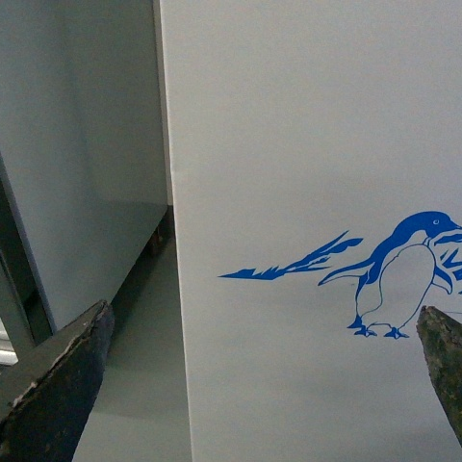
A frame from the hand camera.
Operator: How far does the arm still need to advance before the fingertips are even with the fridge located at x=328, y=144? Give it in cm. Reply in plain English.
Robot: Around 15.0 cm forward.
Operator: Where is the fridge located at x=328, y=144 vertically relative to where my hand is pointing, in the wrist camera image? Give it in cm. Reply in plain English.
Robot: 0.2 cm up in the wrist view.
Operator: left shift needed to align gripper with the fridge located at x=328, y=144? Write 1 for yes and 0 for no.
Robot: 0
